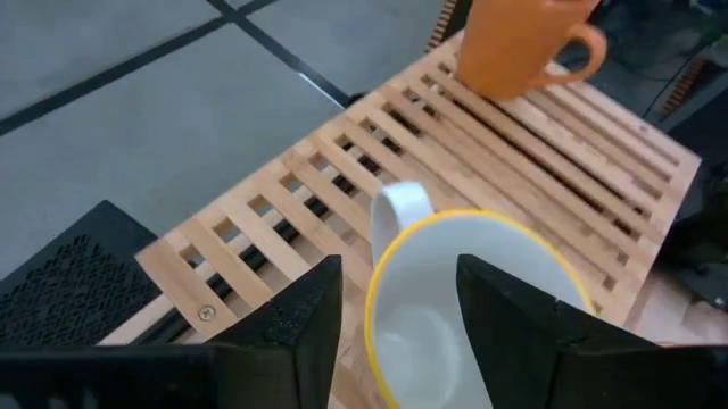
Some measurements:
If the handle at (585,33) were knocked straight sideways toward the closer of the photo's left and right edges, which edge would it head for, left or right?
right
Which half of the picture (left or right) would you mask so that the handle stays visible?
left
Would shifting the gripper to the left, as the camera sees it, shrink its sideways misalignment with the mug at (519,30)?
no
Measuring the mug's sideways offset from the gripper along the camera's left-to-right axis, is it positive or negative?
positive
